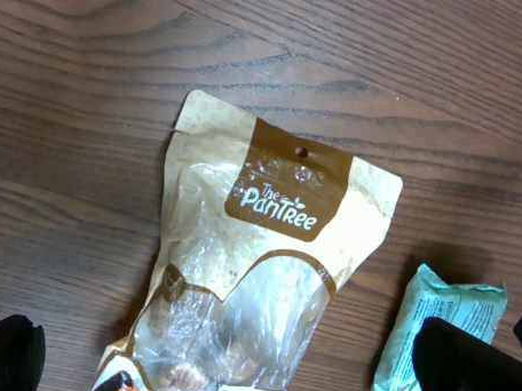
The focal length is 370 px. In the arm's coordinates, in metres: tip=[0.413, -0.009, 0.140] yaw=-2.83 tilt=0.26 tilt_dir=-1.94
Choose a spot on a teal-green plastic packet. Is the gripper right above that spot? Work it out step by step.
Teal-green plastic packet: pixel (469, 304)
Going straight down, the gripper lands at: (179, 214)
Error right in the image ≈ 0.197 m
Error up in the image ≈ -0.070 m
Image right, in the arm's axes = (cos(yaw), sin(yaw)) = (cos(-2.83), sin(-2.83)) = (-0.952, -0.307)
Image up, in the arm's axes = (-sin(yaw), cos(yaw)) = (0.307, -0.952)
Move = error right · image right + error up · image up = 0.197 · (-0.952, -0.307) + (-0.070) · (0.307, -0.952) = (-0.209, 0.006) m
Goal = tip + move = (0.413, -0.009) + (-0.209, 0.006) = (0.204, -0.003) m
Distance to move = √((-0.209)² + 0.006²) = 0.209 m
Lined up (within 0.02 m)? 0.209 ≥ 0.02, so no
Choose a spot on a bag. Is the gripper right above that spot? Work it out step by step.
Bag: pixel (278, 205)
Going straight down, the gripper lands at: (179, 214)
Error right in the image ≈ 0.060 m
Error up in the image ≈ 0.002 m
Image right, in the arm's axes = (cos(yaw), sin(yaw)) = (cos(-2.83), sin(-2.83)) = (-0.952, -0.307)
Image up, in the arm's axes = (-sin(yaw), cos(yaw)) = (0.307, -0.952)
Move = error right · image right + error up · image up = 0.060 · (-0.952, -0.307) + 0.002 · (0.307, -0.952) = (-0.057, -0.020) m
Goal = tip + move = (0.413, -0.009) + (-0.057, -0.020) = (0.356, -0.029) m
Distance to move = √((-0.057)² + (-0.020)²) = 0.060 m
Lined up (within 0.02 m)? 0.060 ≥ 0.02, so no
